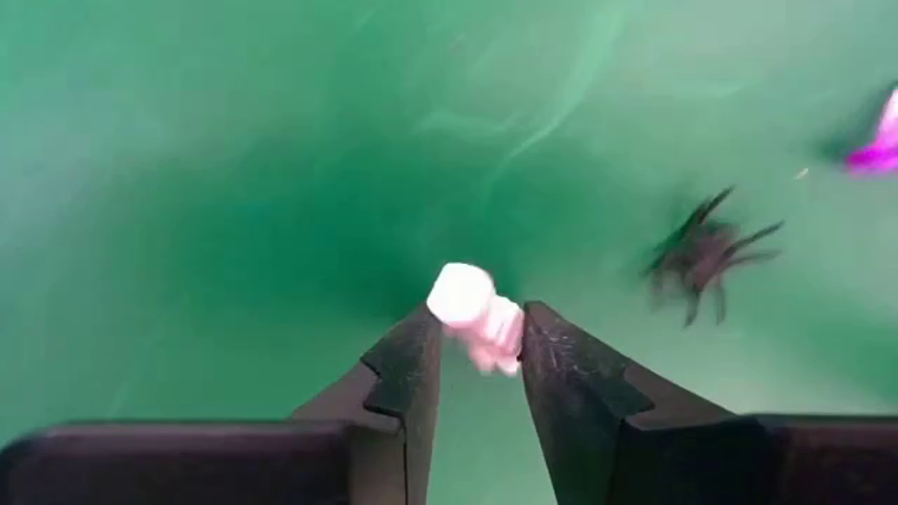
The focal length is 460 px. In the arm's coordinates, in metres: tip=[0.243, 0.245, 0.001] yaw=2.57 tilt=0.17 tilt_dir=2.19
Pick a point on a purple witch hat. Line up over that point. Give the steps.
Purple witch hat: at (874, 159)
Spot straight below the gripper: (493, 328)
Offset right in the image ~ 0.091 m
Offset up in the image ~ 0.037 m
Image right, in the arm's axes = (cos(yaw), sin(yaw)) = (cos(2.57), sin(2.57)) = (-0.841, 0.541)
Image up, in the arm's axes = (-sin(yaw), cos(yaw)) = (-0.541, -0.841)
Move = offset right * image right + offset up * image up = 0.091 * (-0.841, 0.541) + 0.037 * (-0.541, -0.841) = (-0.097, 0.018) m
Goal = tip + move = (0.243, 0.245) + (-0.097, 0.018) = (0.146, 0.263) m
Distance to move = sqrt((-0.097)**2 + 0.018**2) = 0.099 m
Lined up before moving (within 0.02 m)? 0.099 >= 0.02, so no
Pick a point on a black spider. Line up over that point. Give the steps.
Black spider: at (703, 246)
Spot straight below the gripper: (493, 328)
Offset right in the image ~ 0.054 m
Offset up in the image ~ 0.016 m
Image right, in the arm's axes = (cos(yaw), sin(yaw)) = (cos(2.57), sin(2.57)) = (-0.841, 0.541)
Image up, in the arm's axes = (-sin(yaw), cos(yaw)) = (-0.541, -0.841)
Move = offset right * image right + offset up * image up = 0.054 * (-0.841, 0.541) + 0.016 * (-0.541, -0.841) = (-0.054, 0.016) m
Goal = tip + move = (0.243, 0.245) + (-0.054, 0.016) = (0.189, 0.261) m
Distance to move = sqrt((-0.054)**2 + 0.016**2) = 0.056 m
Lined up before moving (within 0.02 m)? 0.056 >= 0.02, so no
